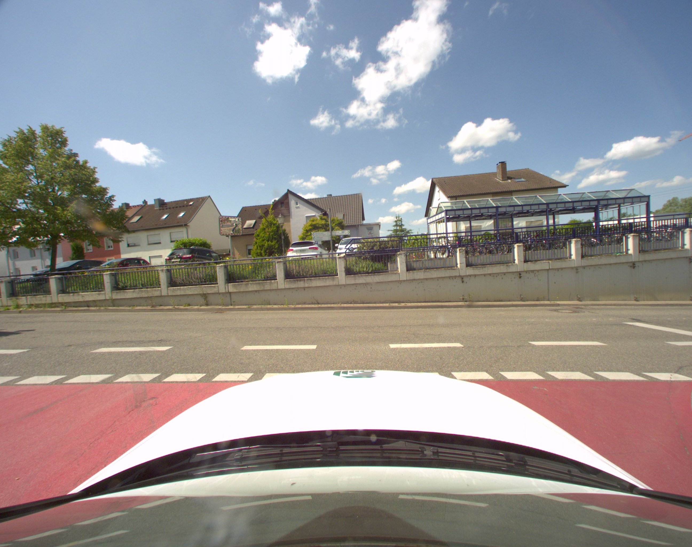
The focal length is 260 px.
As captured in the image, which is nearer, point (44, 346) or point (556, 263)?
point (44, 346)

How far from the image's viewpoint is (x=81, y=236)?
46.0 ft

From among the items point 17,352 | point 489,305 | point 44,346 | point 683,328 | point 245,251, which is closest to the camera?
point 17,352

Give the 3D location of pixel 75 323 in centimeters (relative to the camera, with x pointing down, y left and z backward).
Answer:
(167, 913, -859)

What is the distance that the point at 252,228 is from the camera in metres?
32.5

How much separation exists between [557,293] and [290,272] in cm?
1167

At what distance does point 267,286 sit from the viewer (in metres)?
10.9

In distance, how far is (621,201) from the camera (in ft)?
45.3

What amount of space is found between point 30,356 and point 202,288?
602 centimetres

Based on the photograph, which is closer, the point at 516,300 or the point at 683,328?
the point at 683,328

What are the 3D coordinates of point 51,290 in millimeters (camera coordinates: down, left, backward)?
(882, 14644, -12655)

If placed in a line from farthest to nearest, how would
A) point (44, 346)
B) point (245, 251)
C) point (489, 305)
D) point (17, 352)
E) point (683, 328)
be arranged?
point (245, 251) → point (489, 305) → point (683, 328) → point (44, 346) → point (17, 352)

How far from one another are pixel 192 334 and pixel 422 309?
7675mm

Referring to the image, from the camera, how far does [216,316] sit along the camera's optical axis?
365 inches

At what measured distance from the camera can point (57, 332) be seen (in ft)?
23.5

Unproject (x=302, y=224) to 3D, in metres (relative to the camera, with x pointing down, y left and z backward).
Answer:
(-5.66, 5.86, -31.22)

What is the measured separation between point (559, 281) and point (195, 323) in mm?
14327

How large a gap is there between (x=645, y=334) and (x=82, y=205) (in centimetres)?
2464

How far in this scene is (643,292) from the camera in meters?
11.4

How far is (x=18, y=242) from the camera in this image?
14.6 m

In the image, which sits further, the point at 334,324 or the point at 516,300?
the point at 516,300

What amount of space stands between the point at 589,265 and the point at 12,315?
24718mm

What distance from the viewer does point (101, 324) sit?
8.08 metres
